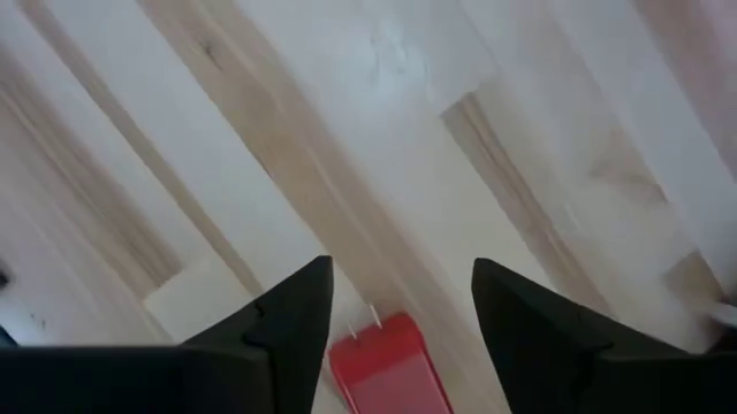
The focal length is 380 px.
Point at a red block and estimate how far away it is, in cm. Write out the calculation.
Pixel: (382, 368)
Endpoints: (344, 395), (430, 361)
Apparent size = √((430 - 344)² + (395 - 361)²) = 92 px
Real size ≈ 4.1 cm
Depth = focal length × real size / apparent size = 380 × 4.1 / 92 = 16.9 cm
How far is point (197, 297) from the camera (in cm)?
17.9
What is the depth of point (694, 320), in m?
0.218
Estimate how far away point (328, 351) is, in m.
0.187
